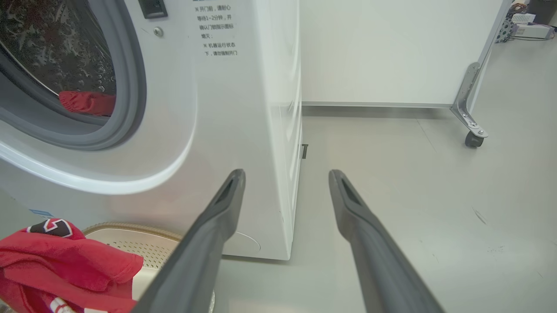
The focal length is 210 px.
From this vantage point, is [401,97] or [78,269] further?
[401,97]

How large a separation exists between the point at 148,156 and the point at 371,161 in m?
0.619

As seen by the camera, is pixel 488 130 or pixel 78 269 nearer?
pixel 78 269

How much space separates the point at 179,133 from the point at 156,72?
7.0cm

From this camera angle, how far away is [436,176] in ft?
1.983

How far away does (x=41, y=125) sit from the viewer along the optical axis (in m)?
0.301

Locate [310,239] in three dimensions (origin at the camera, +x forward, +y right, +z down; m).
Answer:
(0.496, 0.078, 0.155)

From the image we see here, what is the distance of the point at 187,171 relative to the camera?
285 mm

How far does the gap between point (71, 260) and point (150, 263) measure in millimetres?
229

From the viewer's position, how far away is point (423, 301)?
52 mm

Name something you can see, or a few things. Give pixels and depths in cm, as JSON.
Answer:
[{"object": "caster wheel", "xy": [472, 139], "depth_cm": 66.7}]

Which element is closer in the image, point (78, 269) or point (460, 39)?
point (78, 269)

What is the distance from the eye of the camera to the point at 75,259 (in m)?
0.238

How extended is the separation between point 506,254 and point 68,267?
0.750m

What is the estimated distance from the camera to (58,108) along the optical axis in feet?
1.093

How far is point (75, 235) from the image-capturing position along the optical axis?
0.845 ft

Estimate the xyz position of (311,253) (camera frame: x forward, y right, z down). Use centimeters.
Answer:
(47.1, 7.5, 17.8)

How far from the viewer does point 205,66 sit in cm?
19.1
